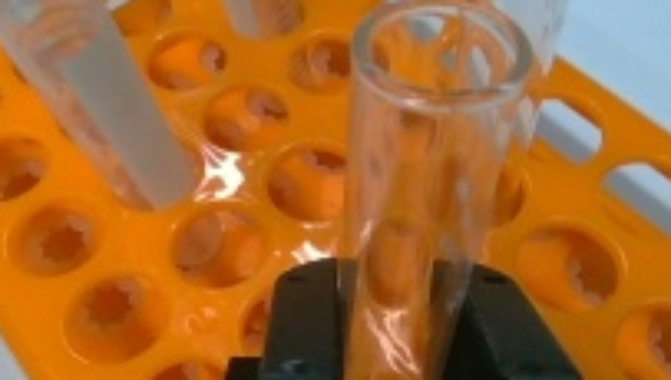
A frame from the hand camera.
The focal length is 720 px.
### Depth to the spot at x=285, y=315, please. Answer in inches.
3.3 in

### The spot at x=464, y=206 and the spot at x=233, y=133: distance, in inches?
3.6 in

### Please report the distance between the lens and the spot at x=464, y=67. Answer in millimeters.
70 mm

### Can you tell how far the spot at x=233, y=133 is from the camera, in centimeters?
15.2 cm

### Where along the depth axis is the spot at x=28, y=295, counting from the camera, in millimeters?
128 mm

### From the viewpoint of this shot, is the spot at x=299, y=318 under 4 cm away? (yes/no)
no

